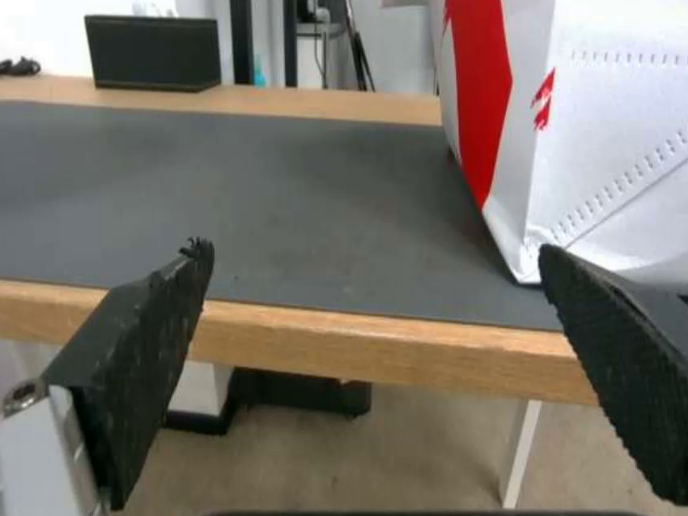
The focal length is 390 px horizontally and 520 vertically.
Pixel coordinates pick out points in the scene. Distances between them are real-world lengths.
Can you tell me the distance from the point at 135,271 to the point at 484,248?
0.239 m

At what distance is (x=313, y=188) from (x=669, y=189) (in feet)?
0.850

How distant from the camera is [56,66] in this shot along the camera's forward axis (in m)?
0.873

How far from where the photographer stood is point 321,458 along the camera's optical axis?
3.652ft

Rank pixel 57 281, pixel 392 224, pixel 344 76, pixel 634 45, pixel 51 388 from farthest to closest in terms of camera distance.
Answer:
pixel 344 76 > pixel 392 224 > pixel 57 281 > pixel 634 45 > pixel 51 388

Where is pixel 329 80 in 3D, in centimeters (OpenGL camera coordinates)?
(-7.7, 69.5, -205.2)

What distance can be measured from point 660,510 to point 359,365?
1197 mm

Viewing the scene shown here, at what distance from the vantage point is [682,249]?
22.0 centimetres

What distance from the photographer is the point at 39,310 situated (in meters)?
0.241

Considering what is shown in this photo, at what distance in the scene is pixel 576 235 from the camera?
9.00 inches

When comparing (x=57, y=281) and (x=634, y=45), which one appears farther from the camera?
(x=57, y=281)

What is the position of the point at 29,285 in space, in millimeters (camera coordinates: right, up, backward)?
(-194, -13, -244)

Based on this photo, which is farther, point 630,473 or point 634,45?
point 630,473

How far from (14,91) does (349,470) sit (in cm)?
97.7

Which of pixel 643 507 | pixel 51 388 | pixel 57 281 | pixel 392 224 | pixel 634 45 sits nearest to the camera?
pixel 51 388

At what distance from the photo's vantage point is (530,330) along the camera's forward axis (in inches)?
8.68

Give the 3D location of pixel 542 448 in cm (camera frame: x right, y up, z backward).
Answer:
(57.5, -41.2, -113.3)

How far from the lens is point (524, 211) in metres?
0.230

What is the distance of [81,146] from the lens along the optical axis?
451 mm

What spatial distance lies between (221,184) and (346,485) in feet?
2.832

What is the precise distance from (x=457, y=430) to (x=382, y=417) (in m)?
0.230

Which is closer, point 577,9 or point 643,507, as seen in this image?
point 577,9

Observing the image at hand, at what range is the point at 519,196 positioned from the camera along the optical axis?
23.1 cm
